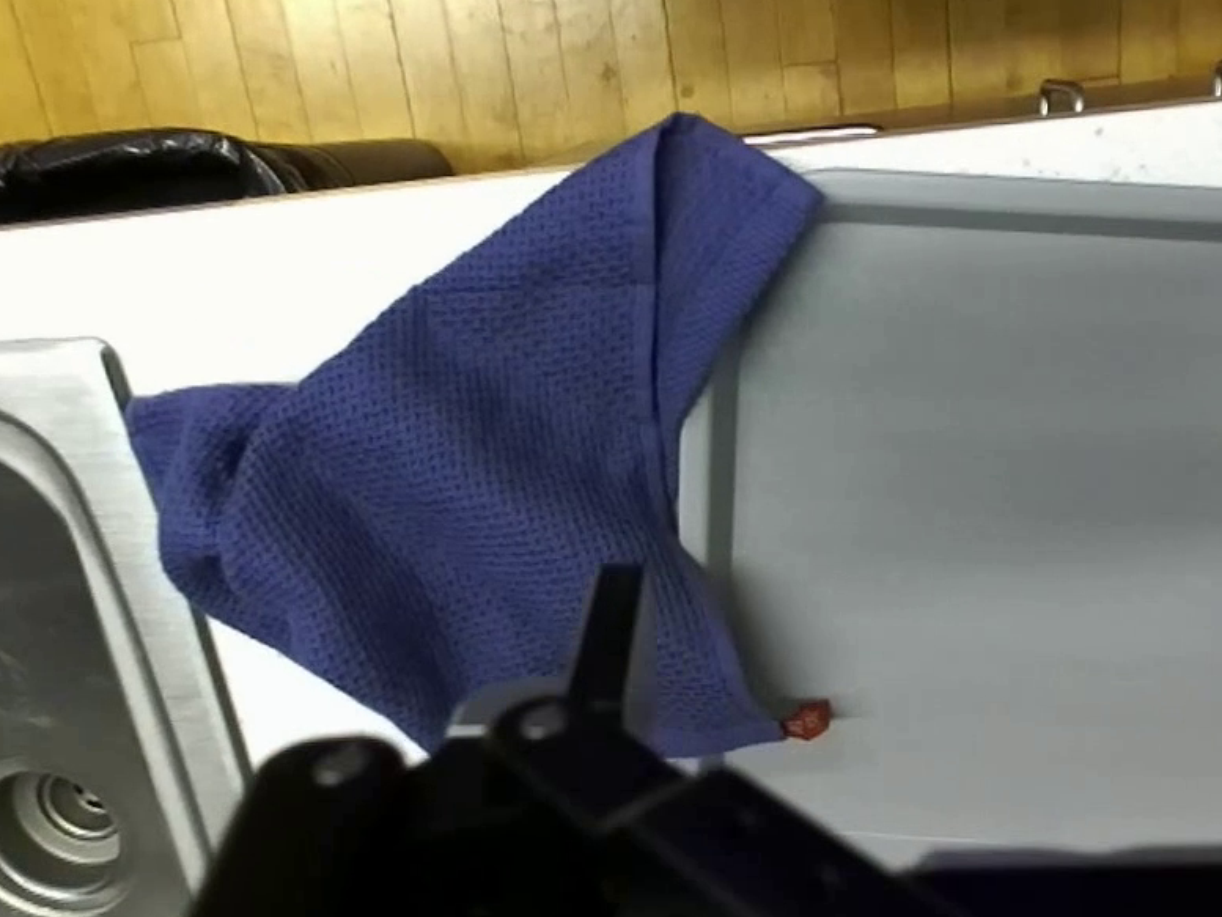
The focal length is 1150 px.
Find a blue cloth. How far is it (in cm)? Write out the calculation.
Location: (400, 497)
Edge pixels: (135, 401), (676, 440)
Apparent size = √((676 - 135)² + (440 - 401)²) = 542 px
Actual size ≈ 21.2 cm
Distance = focal length × actual size / apparent size = 1150 × 21.2 / 542 = 45.0 cm
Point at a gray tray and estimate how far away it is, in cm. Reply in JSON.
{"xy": [1079, 390], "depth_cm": 43.1}
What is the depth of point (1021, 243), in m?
0.41
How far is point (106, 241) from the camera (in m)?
0.44
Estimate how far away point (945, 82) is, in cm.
121.8
